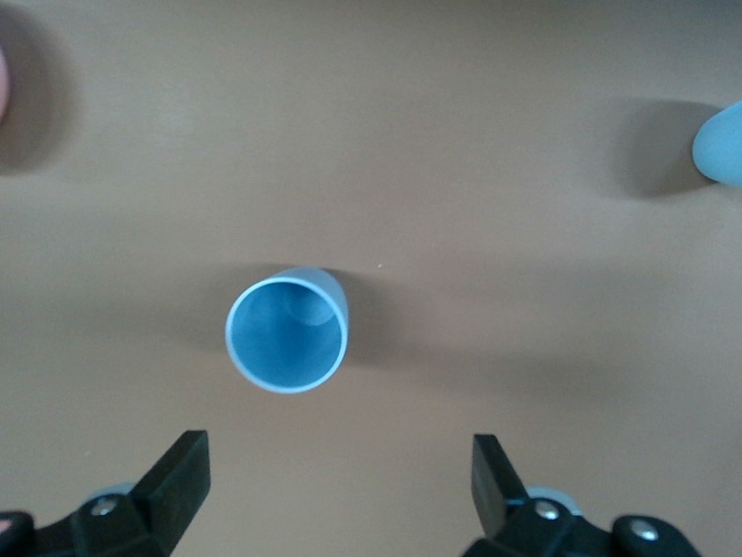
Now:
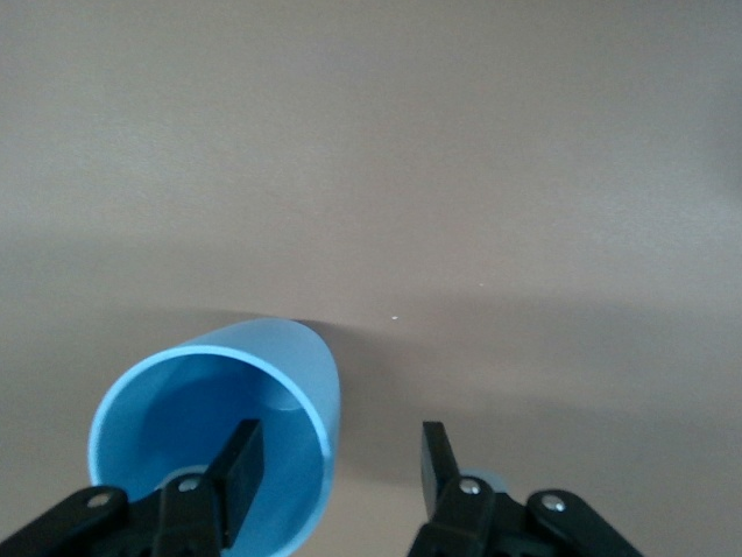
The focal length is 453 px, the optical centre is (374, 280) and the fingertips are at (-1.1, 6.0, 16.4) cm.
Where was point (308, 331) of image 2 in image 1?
[328, 274]
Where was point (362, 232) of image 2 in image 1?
[361, 212]
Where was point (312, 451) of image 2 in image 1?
[334, 341]
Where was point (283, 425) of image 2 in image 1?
[314, 332]
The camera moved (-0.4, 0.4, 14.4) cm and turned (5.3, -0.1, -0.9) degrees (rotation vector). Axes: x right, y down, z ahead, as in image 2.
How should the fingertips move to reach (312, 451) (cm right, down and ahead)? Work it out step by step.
Match in image 1: (334, 341)
Lens distortion: small
With the camera's turn undone = (334, 341) rotated by (-5.3, 0.1, 0.9) degrees = (333, 384)
Parallax in y = 384 - 451 = -67 px
Pixels from centre = 384 - 280 = 104 px
Depth = (focal length * move down - pixels from centre * move ahead) / parallax = (453 * 0.4 - 104 * 14.4) / (-67) = (181.2 - 1497.6) / (-67) = -1316.4 / (-67) = 19.6 cm
Right of the camera = (x - centre x) * depth / focal length = (312 - 374) * 19.6 / 453 = -2.7 cm
Down from the camera = (y - centre y) * depth / focal length = (451 - 280) * 19.6 / 453 = 7.4 cm
From the fingertips = (right, down, depth) - fingertips = (-2.7, 7.4, 19.6) - (-1.1, 6.0, 16.4) = (-1.6, 1.4, 3.2) cm
Between the fingers? no
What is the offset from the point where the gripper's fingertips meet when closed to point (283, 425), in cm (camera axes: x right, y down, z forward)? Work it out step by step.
Match in image 1: (314, 332)
Lens distortion: small
With the camera's turn undone = (314, 332) rotated by (-5.3, 0.1, 0.9) degrees = (313, 374)
Parallax in y = 374 - 425 = -51 px
Pixels from centre = 374 - 280 = 94 px
Depth = (focal length * move down - pixels from centre * move ahead) / parallax = (453 * 0.4 - 94 * 14.4) / (-51) = (181.2 - 1353.6) / (-51) = -1172.4 / (-51) = 23.0 cm
Right of the camera = (x - centre x) * depth / focal length = (283 - 374) * 23.0 / 453 = -4.6 cm
Down from the camera = (y - centre y) * depth / focal length = (425 - 280) * 23.0 / 453 = 7.4 cm
From the fingertips = (right, down, depth) - fingertips = (-4.6, 7.4, 23.0) - (-1.1, 6.0, 16.4) = (-3.5, 1.4, 6.6) cm
Between the fingers? no
